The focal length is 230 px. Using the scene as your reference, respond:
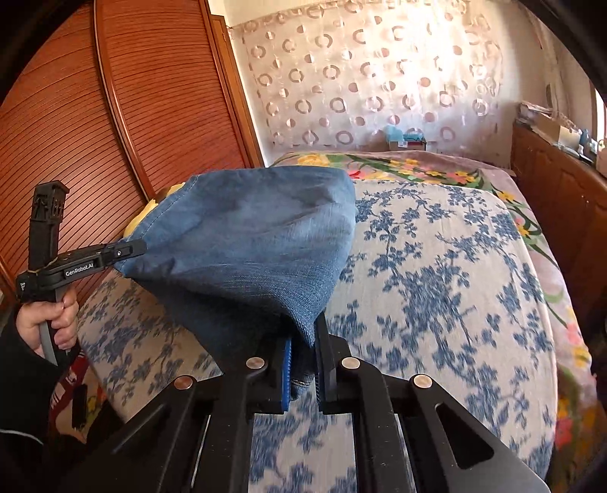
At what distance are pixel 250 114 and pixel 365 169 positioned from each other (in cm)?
150.4

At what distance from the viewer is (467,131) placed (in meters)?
1.330

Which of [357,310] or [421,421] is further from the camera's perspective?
[357,310]

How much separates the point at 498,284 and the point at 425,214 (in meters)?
0.149

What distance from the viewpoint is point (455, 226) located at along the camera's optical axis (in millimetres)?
266

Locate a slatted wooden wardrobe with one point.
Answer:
[114, 114]

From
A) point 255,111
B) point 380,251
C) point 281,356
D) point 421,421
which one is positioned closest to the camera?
point 421,421

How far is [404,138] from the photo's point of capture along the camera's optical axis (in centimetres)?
155.6

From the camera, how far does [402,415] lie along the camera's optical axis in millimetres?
62

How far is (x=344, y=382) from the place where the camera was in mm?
73

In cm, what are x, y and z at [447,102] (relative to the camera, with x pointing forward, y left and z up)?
(126.6, -111.9, 122.4)

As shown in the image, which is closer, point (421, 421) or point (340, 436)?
point (421, 421)

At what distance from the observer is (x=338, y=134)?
1836 mm

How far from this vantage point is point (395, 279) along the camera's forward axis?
229 mm

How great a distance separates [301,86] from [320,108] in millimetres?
265

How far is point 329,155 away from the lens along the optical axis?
1313 millimetres

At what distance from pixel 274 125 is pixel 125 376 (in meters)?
2.272

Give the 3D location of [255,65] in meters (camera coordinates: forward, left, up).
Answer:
(1.563, 0.428, 1.759)

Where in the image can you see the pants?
(250,247)
